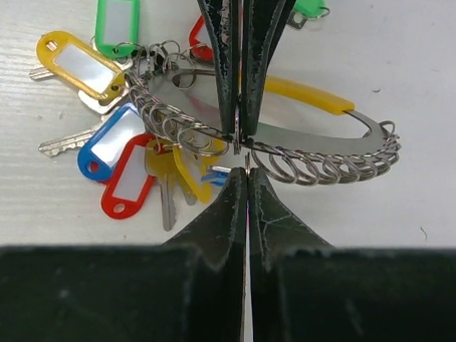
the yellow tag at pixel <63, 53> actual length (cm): 5.0
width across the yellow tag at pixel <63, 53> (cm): 2.2
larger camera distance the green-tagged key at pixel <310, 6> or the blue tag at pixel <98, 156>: green-tagged key
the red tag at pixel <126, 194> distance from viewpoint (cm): 20.6
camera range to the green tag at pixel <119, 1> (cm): 22.5
